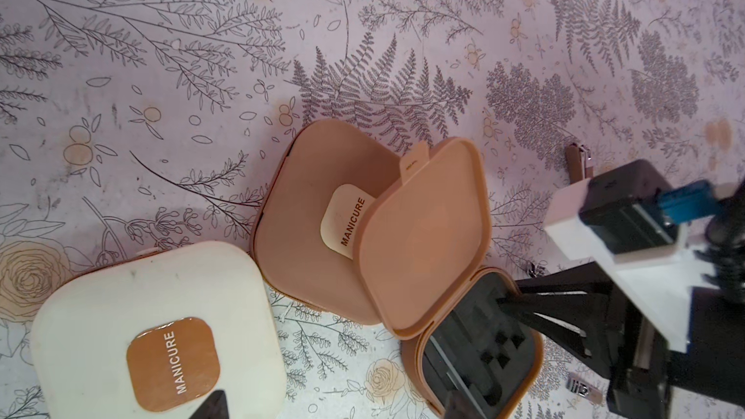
Prompt: In which direction and by how much should the end effector translate sideways to align with the cream case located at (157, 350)?
Response: 9.1 cm left.

Prompt: How deep is the cream case relative to the fingertips, in the gripper's pointing direction?
Response: 5.4 cm.

